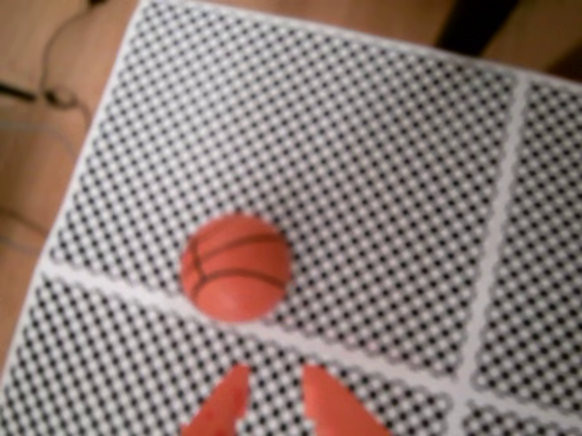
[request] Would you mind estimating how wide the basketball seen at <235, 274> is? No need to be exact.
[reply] 5 cm
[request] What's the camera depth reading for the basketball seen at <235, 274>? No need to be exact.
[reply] 14 cm
